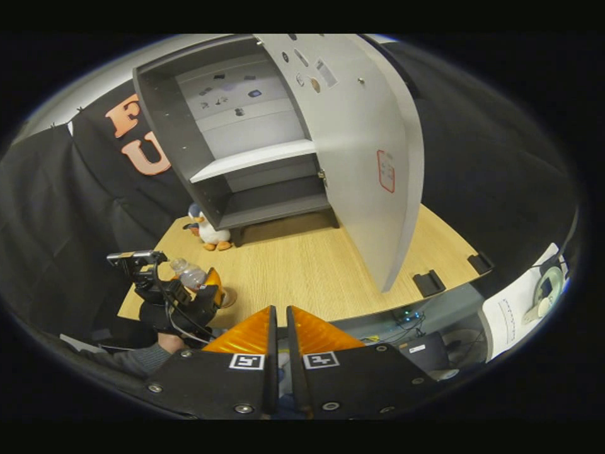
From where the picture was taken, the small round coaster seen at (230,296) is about 0.55 m away.
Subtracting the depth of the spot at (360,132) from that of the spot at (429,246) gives 0.35 m.
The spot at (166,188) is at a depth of 0.96 m.
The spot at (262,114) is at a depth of 0.69 m.
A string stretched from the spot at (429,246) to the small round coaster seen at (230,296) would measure 0.64 m.
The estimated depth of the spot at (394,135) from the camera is 0.13 m.
